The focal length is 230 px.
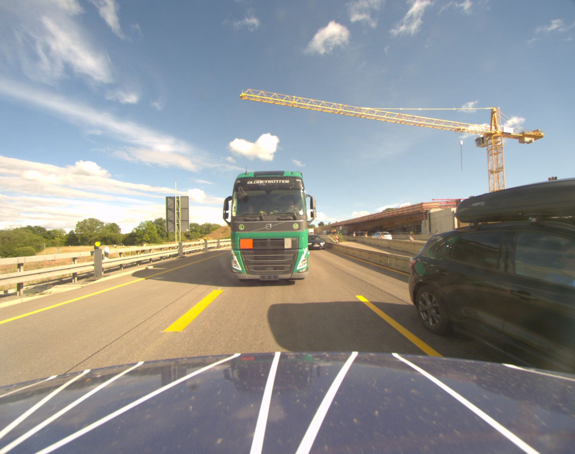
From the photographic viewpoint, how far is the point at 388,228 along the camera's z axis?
57121 millimetres

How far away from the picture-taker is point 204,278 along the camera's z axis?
9.05 m

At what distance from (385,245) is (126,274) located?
21.3 m

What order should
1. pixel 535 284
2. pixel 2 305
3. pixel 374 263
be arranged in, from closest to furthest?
pixel 535 284, pixel 2 305, pixel 374 263

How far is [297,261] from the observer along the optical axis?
23.1 feet

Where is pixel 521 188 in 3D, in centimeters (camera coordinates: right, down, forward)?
(2381, -383, 2468)

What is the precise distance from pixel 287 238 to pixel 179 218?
50.9 ft

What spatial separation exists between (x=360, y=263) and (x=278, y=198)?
730 cm

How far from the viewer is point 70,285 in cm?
842

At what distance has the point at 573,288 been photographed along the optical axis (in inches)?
106

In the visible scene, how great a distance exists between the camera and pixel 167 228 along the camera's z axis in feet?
62.3

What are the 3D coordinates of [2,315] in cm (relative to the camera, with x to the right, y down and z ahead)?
(-685, 212, 508)

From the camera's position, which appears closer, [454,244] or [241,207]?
[454,244]

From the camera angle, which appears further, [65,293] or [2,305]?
[65,293]

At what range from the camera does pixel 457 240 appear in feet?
10.8

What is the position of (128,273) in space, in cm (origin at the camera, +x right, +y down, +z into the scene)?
(-774, 225, 1065)

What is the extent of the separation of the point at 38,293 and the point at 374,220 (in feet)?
205

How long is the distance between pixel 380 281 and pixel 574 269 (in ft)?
17.2

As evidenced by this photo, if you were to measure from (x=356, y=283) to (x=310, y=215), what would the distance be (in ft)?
9.01

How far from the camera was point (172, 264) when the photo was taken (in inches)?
563

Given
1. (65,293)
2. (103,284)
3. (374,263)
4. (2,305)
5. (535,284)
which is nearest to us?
(535,284)

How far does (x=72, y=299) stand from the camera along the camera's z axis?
6359mm
